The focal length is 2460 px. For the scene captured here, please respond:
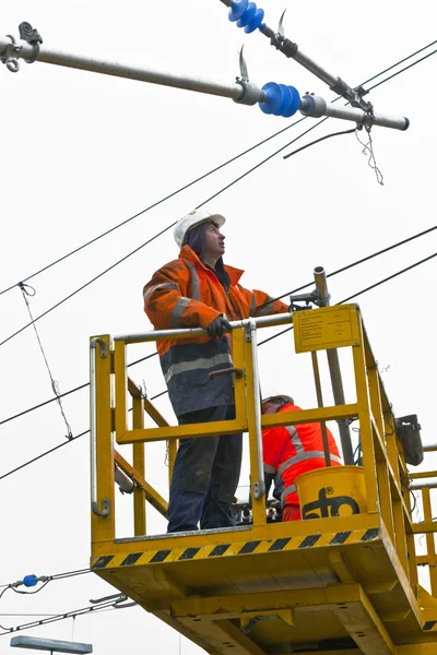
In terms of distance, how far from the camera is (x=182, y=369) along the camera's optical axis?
48.3 ft

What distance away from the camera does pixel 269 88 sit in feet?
54.1

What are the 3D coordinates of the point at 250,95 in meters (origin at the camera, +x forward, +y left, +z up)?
(16.05, -0.21, 1.51)

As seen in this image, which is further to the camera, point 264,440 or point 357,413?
point 264,440

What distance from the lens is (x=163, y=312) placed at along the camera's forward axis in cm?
1453

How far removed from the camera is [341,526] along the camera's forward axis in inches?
511

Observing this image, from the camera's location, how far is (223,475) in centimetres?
1512

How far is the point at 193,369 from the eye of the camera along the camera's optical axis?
14.7 meters

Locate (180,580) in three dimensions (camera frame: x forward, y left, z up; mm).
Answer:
(14062, 215, -1444)

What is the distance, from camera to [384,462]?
14648 millimetres

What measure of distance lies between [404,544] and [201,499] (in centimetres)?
181

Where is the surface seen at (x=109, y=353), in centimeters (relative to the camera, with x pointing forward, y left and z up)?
(1421, 63, -15)

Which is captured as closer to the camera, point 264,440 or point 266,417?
point 266,417

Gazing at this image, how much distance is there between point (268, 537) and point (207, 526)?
202 cm

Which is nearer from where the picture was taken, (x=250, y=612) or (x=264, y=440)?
(x=250, y=612)

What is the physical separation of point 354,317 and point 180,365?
4.79 ft

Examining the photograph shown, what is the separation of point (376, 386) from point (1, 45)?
10.6 ft

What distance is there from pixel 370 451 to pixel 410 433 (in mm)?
4928

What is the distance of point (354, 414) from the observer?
43.6 feet

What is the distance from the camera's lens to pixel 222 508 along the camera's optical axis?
596 inches

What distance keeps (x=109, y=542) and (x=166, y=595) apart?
3.26ft
